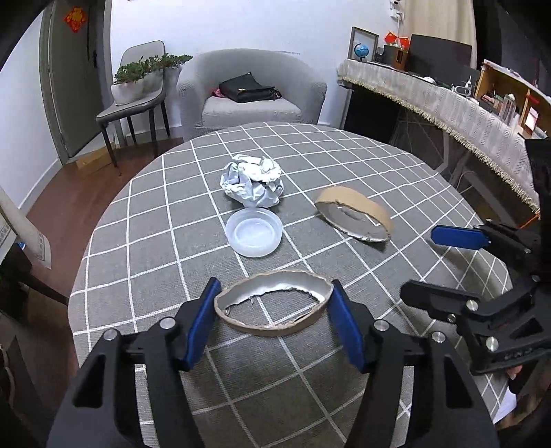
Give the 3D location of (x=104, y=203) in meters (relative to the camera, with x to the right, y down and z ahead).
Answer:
(-0.943, -0.138, 0.900)

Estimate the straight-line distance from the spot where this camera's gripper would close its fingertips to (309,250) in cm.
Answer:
3.9

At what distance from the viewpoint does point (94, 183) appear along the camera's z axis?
1.020 meters

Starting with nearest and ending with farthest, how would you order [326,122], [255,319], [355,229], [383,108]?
[255,319] < [355,229] < [383,108] < [326,122]

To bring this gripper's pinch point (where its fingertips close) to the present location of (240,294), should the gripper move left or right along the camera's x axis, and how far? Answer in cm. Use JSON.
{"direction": "left", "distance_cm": 2.0}

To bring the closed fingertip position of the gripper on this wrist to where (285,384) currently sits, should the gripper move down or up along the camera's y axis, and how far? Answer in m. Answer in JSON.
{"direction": "down", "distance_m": 0.048}

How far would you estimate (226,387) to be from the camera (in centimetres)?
8.6

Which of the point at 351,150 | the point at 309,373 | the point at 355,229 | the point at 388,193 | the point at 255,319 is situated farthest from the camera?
the point at 351,150

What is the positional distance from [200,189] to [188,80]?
82.3 centimetres

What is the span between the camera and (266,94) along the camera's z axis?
3.251 feet

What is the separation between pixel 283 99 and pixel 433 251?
1170 mm

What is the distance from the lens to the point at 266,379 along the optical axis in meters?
0.091

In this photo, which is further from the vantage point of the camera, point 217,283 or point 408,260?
point 408,260

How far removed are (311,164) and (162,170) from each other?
173 mm

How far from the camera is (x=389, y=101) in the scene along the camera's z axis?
1.169 metres

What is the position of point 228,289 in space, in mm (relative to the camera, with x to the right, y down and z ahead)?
(-26, 36, 119)

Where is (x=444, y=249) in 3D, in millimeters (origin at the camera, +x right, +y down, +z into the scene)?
(175, 22, 163)

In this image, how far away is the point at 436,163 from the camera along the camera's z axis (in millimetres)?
1027

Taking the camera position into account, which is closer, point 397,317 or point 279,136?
point 397,317

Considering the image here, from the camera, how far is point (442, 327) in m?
0.109

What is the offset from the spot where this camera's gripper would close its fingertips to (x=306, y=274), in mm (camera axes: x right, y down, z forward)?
(21, -6, -1)

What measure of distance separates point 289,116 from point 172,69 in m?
0.964

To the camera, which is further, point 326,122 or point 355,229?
point 326,122

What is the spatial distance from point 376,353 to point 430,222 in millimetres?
196

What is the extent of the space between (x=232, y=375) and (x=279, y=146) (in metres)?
0.253

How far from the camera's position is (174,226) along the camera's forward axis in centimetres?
15.7

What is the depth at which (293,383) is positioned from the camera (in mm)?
90
